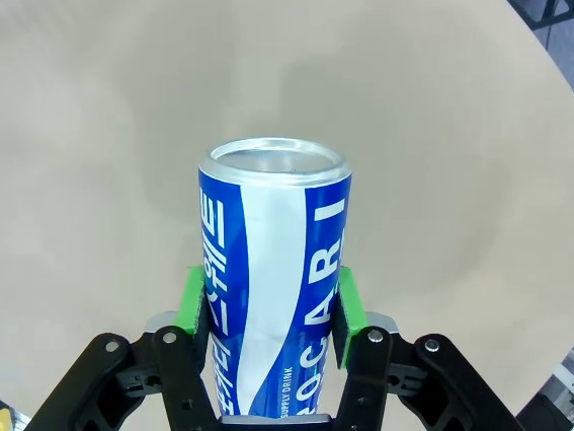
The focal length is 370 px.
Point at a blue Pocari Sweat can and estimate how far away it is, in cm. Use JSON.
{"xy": [272, 193], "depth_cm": 9.9}
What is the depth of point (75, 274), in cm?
24.5
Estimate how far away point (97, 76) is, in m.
0.214
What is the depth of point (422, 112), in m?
0.252
